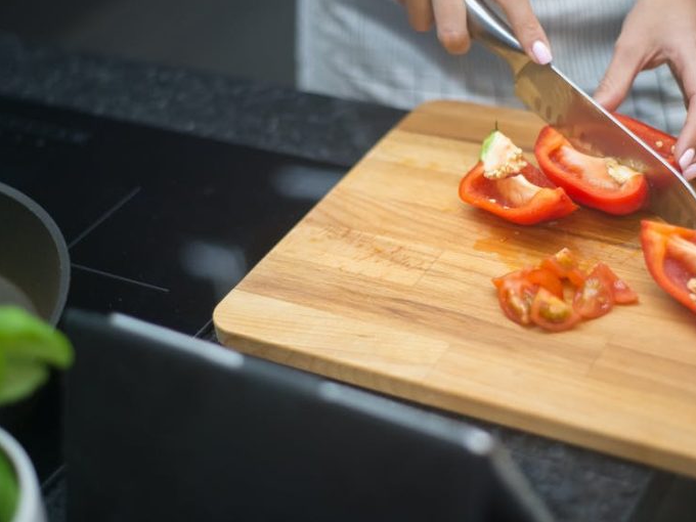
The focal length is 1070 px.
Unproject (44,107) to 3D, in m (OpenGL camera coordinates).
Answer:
(-0.40, 0.20, -1.41)

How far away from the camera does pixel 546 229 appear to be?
3.48 ft

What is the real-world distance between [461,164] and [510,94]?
1.05ft

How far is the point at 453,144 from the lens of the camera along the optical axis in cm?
121

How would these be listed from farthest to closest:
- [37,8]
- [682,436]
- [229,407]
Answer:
[37,8]
[682,436]
[229,407]

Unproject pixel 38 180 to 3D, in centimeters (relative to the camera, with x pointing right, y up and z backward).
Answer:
(-36, 9, -126)

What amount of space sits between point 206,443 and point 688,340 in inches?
17.2

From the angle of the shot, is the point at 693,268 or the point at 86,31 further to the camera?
the point at 86,31

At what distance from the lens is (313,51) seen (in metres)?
1.64

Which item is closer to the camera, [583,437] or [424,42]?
[583,437]

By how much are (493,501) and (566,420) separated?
0.75 ft

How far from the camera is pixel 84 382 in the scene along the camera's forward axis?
69 centimetres

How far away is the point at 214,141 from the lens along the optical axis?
1.31 m

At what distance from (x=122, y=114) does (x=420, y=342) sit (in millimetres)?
669

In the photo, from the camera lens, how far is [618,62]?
1156mm

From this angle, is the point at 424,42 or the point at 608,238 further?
the point at 424,42

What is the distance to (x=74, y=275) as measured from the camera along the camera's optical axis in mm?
1071

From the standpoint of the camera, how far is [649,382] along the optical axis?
2.73ft

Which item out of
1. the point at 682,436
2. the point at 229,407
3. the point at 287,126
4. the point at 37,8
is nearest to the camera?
the point at 229,407

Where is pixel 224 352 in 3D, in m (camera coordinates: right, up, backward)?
(-0.07, -0.05, -0.64)

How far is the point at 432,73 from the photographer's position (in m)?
1.48

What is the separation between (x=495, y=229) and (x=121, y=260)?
1.25 feet

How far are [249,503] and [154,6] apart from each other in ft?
9.75
